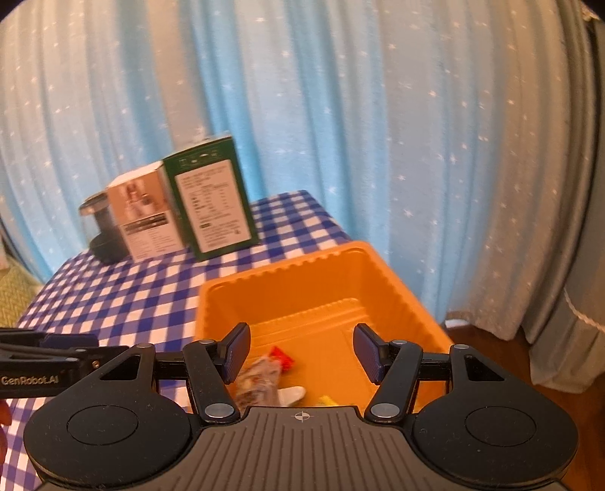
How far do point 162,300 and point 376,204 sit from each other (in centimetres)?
62.6

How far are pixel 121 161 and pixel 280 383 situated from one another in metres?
0.819

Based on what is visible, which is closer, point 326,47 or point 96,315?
point 96,315

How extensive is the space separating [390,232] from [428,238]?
0.123 m

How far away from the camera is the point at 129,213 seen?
1.643 feet

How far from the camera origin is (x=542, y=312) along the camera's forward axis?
0.841 m

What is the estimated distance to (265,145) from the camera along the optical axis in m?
0.681

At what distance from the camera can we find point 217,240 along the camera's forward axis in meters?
0.487

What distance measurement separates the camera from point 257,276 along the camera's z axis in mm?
329

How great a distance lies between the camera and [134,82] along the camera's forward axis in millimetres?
610

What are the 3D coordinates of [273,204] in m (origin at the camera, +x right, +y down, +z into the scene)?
(-0.067, -0.137, 0.675)

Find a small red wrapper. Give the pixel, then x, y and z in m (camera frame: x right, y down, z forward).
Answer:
[282, 355], at (-0.019, 0.096, 0.276)

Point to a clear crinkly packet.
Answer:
(261, 378)

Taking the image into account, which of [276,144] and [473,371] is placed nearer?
[473,371]

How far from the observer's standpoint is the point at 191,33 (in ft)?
1.652

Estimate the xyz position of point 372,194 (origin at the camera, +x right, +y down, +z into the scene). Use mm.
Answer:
(204, -191, 776)

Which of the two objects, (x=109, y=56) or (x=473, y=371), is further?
(x=109, y=56)

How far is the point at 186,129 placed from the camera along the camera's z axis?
0.614m

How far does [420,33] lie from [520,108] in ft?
1.346
